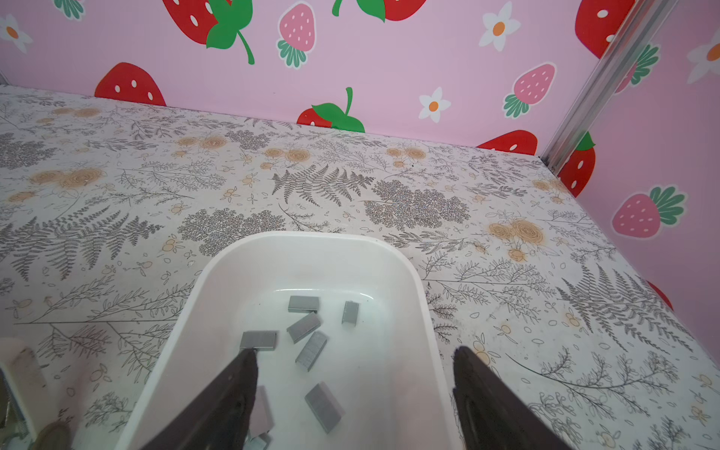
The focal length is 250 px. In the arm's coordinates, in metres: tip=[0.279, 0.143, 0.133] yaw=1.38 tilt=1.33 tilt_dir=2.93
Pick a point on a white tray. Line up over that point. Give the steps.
White tray: pixel (378, 366)
Going straight down, the gripper lands at: (339, 440)
Gap right in the picture ≈ 0.031 m
Gap up in the picture ≈ 0.044 m
Picture right, in the arm's axes = (cos(yaw), sin(yaw)) = (cos(1.38), sin(1.38)) = (0.190, 0.982)
Picture up, in the arm's axes = (-sin(yaw), cos(yaw)) = (-0.982, 0.190)
Move = gap right · picture right + gap up · picture up = 0.031 · (0.190, 0.982) + 0.044 · (-0.982, 0.190) = (-0.037, 0.039) m
Goal = tip + move = (0.279, 0.143) + (-0.037, 0.039) = (0.242, 0.182) m
Length of the move = √((-0.037)² + 0.039²) = 0.054 m
Already lined up (within 0.02 m)? 0.054 ≥ 0.02, so no
